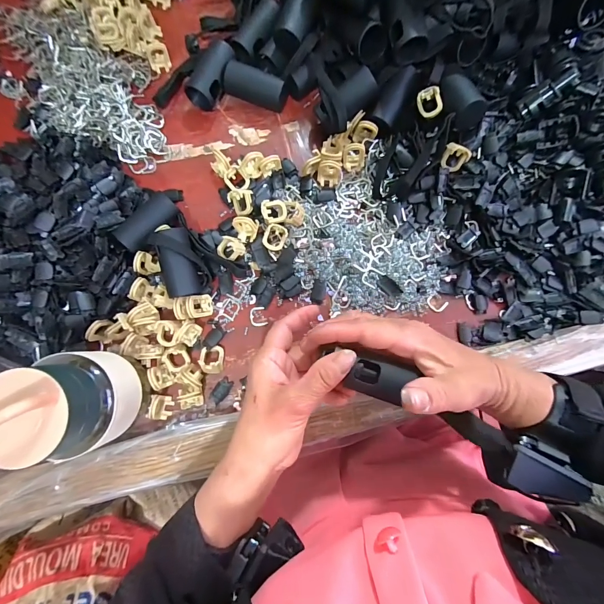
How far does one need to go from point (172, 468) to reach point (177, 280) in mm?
168

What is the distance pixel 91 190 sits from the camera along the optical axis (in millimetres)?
304

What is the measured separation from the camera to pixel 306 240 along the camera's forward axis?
0.317 meters

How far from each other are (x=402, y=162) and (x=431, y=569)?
32.0cm

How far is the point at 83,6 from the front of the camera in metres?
0.332

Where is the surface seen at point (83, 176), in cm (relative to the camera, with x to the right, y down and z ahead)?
(-21.2, -12.2, 30.7)

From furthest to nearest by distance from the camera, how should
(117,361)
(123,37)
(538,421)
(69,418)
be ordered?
(123,37) > (117,361) > (538,421) > (69,418)

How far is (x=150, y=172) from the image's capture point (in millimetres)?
333

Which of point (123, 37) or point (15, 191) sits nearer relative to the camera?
point (15, 191)

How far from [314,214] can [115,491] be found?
12.26 inches

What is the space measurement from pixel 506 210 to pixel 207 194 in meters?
0.305

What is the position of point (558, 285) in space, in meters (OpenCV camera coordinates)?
(0.254, -0.017, 0.313)

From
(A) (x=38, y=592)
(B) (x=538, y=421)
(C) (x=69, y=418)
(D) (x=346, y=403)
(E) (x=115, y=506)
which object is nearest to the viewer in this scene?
(C) (x=69, y=418)

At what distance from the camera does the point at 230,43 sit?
32.4 centimetres

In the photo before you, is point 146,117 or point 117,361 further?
point 146,117

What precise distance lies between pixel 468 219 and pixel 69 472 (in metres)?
0.450

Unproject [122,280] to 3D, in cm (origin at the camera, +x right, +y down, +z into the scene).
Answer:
(-16.7, -2.0, 29.3)

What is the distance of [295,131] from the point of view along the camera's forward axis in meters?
0.344

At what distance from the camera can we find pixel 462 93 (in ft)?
0.970

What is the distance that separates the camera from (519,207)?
320mm

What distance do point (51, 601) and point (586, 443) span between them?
819mm

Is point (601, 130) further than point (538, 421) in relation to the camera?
Yes

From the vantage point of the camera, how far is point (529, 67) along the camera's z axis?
323 mm
